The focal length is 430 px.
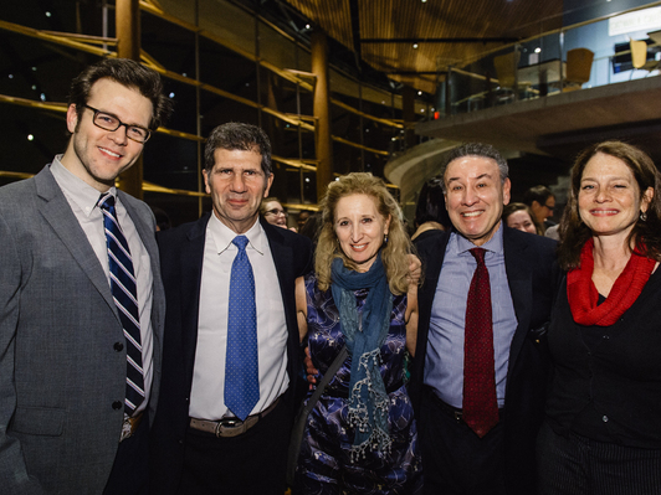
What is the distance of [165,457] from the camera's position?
68.0 inches

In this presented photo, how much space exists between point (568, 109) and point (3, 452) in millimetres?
8463

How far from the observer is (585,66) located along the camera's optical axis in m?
6.89

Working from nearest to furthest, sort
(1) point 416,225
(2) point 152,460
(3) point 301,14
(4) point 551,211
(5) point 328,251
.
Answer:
(2) point 152,460 < (5) point 328,251 < (1) point 416,225 < (4) point 551,211 < (3) point 301,14

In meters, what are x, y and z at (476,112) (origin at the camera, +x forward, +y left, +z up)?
(8.35, -2.87, 2.66)

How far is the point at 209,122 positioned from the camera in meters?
8.81

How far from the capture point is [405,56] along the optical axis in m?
13.0

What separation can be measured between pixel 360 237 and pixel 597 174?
97 cm

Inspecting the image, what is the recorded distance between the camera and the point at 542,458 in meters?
1.63

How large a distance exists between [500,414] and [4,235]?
6.27ft

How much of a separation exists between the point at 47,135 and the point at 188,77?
2899 millimetres

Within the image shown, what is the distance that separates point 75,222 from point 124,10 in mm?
6724

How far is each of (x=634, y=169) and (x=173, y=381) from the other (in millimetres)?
1968

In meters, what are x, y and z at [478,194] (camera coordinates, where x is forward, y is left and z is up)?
(1.94, -0.68, 0.24)

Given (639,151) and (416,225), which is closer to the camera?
(639,151)

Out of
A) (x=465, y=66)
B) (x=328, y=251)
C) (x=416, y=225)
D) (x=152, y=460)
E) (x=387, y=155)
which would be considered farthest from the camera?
(x=387, y=155)

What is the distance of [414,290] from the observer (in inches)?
82.5

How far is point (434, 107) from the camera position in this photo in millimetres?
9518

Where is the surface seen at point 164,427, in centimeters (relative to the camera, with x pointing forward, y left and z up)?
(175, 67, -73)

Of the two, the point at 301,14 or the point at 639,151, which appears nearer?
the point at 639,151

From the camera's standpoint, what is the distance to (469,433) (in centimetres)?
184

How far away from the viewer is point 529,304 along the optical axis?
71.3 inches

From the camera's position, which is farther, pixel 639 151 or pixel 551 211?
pixel 551 211
